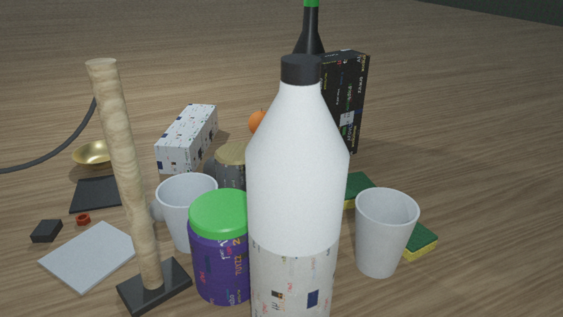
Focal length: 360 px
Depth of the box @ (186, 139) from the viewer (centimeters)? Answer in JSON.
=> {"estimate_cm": 68.3}
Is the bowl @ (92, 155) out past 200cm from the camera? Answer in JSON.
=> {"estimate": false}
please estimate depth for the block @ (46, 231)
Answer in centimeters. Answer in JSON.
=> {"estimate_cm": 53.1}
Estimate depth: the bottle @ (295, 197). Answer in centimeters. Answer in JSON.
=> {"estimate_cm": 27.3}
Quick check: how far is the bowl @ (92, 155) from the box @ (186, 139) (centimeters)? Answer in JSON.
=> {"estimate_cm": 21.5}
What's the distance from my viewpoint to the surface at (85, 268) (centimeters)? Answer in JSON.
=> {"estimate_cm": 48.4}
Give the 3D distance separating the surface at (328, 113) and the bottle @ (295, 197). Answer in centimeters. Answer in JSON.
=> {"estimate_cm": 6.9}
